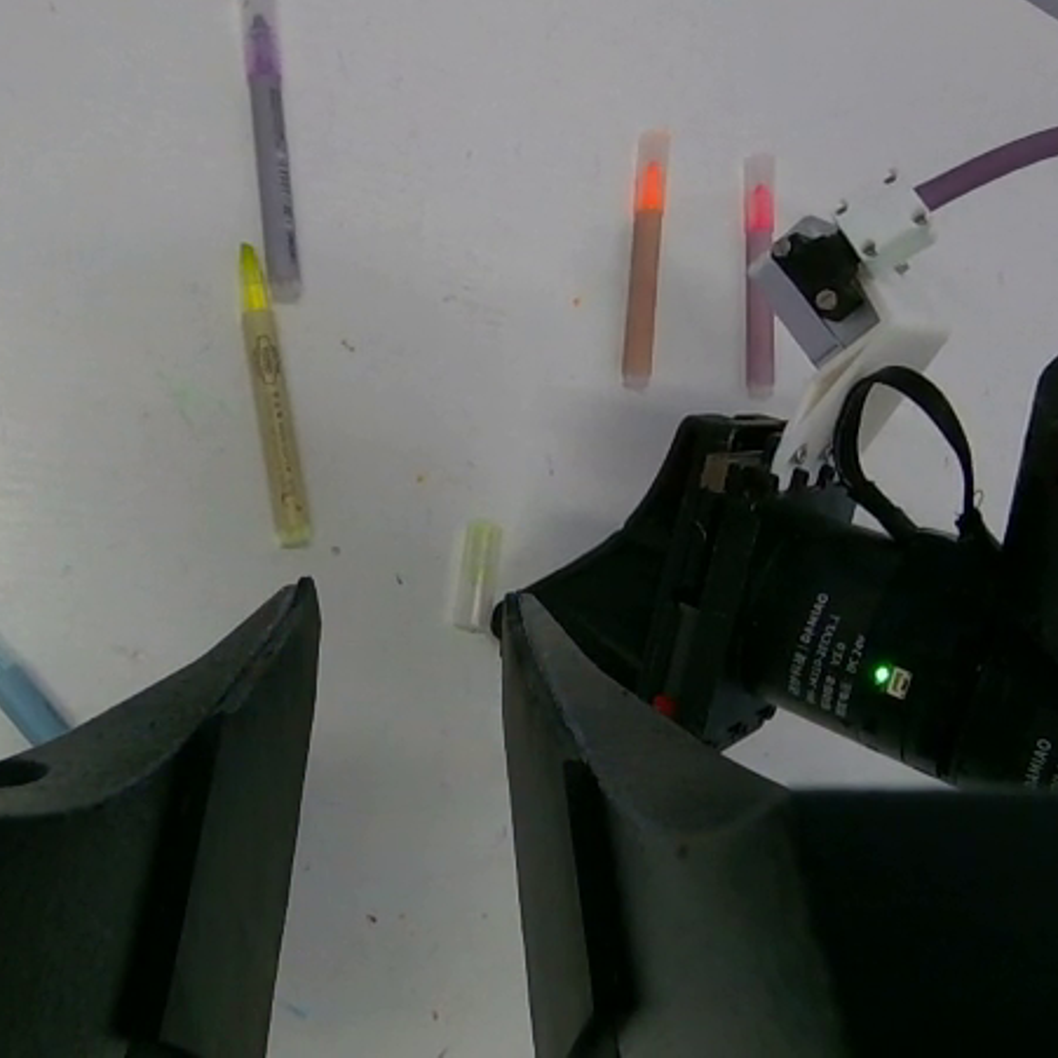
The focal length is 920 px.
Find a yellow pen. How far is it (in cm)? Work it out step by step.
Location: (259, 331)
Edge pixels: (246, 244), (296, 545)
Size in pixels = sqrt((296 - 246)^2 + (545 - 244)^2) = 305 px
Real size: about 10.7 cm
Depth = focal length * real size / size in pixels = 920 * 10.7 / 305 = 32.3 cm
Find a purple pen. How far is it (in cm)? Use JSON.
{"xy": [259, 8], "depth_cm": 34.1}
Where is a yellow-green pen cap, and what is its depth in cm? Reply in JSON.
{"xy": [254, 285], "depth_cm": 32.0}
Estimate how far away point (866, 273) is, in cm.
23.4
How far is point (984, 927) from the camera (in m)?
0.031
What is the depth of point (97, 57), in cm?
31.1
